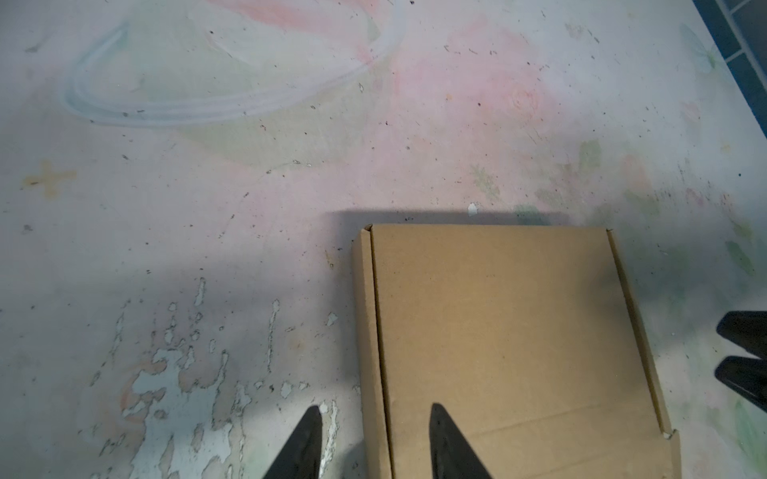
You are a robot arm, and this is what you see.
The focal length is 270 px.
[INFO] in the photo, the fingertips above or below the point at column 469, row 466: above
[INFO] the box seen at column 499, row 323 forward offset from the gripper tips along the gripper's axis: 71 millimetres
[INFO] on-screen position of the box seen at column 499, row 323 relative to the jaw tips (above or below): above
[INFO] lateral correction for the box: right: 81 millimetres
